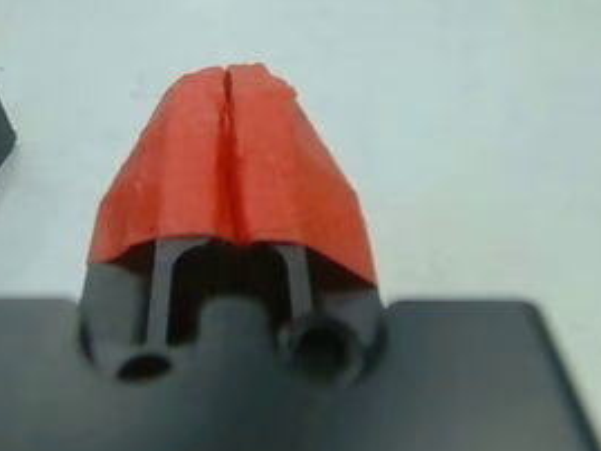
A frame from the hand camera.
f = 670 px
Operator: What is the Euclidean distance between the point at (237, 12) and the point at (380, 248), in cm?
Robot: 13 centimetres
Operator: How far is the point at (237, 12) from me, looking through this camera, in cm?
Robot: 25 centimetres
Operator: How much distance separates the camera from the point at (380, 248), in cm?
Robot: 17 centimetres
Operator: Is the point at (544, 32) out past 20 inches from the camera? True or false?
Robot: False
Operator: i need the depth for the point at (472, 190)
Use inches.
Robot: 7 inches
